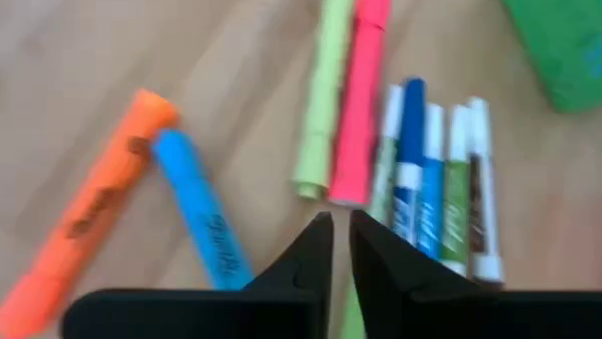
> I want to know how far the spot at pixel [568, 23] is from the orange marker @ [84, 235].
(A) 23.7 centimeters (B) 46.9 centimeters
A
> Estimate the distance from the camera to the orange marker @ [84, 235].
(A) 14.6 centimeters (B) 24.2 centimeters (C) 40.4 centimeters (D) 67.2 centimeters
A
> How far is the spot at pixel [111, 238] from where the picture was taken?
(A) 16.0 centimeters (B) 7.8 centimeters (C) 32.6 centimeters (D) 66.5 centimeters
A
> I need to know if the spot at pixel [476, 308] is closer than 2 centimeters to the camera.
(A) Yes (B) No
B
